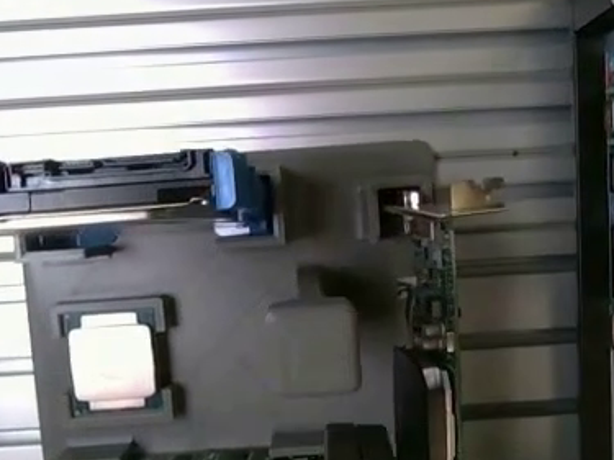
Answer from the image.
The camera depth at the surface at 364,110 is 35cm.
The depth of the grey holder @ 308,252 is 34cm.
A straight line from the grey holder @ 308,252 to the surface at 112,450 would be 14cm long.
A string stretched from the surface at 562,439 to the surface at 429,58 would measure 22cm.
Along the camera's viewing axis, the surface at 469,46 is 34cm out.
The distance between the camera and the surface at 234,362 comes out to 34cm.
